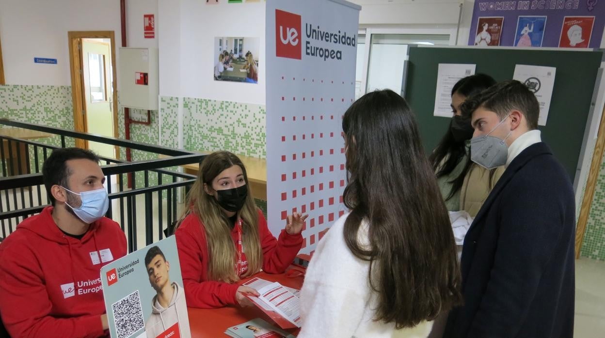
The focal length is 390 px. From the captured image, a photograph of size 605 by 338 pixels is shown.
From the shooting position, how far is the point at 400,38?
3908mm

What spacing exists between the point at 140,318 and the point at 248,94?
3.82 meters

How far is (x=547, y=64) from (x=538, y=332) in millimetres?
1992

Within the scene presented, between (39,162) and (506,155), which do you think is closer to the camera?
(506,155)

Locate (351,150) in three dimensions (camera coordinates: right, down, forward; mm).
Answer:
(124, -48, 989)

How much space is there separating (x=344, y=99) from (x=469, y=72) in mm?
1158

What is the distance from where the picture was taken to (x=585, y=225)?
12.7 feet

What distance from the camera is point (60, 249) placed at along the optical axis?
1382 millimetres

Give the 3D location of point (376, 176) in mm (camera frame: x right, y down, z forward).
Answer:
(177, 18, 931)

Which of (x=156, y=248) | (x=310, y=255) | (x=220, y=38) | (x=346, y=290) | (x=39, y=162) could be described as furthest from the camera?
(x=39, y=162)

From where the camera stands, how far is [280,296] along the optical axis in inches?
57.6

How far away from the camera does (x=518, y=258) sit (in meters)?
1.17

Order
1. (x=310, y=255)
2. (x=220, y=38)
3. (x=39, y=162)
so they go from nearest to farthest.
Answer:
(x=310, y=255) → (x=220, y=38) → (x=39, y=162)

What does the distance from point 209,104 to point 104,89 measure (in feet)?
11.2

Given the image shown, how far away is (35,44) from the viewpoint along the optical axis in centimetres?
586

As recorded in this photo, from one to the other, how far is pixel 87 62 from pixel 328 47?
18.5 feet

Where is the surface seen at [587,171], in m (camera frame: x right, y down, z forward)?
(2.71, 0.03, 3.70)

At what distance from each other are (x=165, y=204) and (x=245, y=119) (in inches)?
69.8

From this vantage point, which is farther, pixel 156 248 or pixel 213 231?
pixel 213 231

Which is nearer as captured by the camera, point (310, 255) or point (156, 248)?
point (156, 248)

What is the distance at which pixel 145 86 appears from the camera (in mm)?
5191

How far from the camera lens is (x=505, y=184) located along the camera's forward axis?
1.28m

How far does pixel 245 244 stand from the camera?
1.76 meters
